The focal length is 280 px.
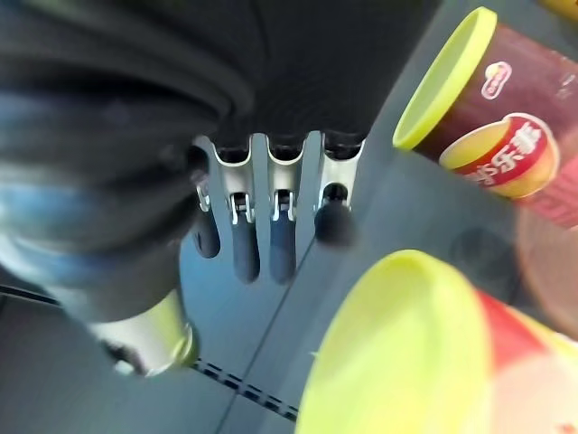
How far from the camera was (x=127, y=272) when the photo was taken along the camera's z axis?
6.7 cm

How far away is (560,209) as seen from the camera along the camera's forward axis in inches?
5.70

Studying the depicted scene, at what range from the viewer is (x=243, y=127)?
8.2cm

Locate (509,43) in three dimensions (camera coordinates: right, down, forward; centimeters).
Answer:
(10.5, -8.3, 12.5)

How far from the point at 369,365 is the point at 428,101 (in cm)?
12.9

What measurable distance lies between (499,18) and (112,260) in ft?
1.635

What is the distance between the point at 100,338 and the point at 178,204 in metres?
0.050

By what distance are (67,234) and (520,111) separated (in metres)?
0.175

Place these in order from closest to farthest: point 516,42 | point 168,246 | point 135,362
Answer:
point 168,246, point 135,362, point 516,42

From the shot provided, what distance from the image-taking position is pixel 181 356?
10.4 cm

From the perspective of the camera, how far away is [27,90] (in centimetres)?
3.9

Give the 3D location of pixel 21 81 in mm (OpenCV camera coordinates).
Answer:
(-35, -20, 39)

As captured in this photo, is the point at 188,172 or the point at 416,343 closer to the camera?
the point at 188,172

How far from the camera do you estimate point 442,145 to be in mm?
148

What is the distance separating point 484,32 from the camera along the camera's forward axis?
0.126m

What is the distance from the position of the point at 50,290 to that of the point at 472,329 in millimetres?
108

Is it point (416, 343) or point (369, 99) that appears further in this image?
point (416, 343)

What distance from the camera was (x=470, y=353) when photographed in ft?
0.244

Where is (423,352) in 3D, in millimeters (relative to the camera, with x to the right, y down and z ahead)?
(50, 41, 97)

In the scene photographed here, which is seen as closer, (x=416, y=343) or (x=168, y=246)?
(x=168, y=246)

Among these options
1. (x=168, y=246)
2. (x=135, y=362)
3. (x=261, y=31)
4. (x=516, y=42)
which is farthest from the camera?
(x=516, y=42)

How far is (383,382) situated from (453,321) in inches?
1.97

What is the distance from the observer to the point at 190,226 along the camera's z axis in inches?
3.00
